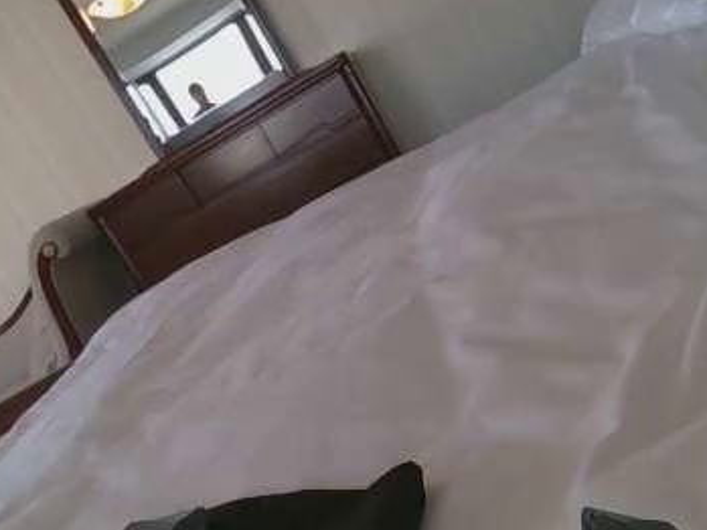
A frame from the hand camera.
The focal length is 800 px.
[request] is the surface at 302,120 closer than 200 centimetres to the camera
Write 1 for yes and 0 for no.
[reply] 0
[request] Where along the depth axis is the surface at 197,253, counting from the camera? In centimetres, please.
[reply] 311.7 centimetres
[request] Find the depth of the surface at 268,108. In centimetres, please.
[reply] 297.2 centimetres
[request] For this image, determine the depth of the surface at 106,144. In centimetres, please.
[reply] 352.3 centimetres
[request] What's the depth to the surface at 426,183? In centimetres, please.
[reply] 99.8 centimetres
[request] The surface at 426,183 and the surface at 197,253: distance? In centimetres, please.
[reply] 223.1 centimetres
